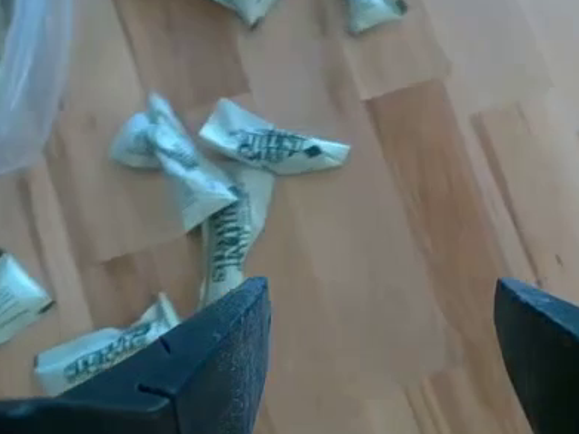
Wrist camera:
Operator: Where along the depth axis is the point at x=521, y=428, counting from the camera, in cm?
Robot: About 18.8 centimetres.
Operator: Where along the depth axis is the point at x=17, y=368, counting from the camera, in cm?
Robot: About 19.2 centimetres.
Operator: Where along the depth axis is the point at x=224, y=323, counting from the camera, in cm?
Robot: About 8.3 centimetres.
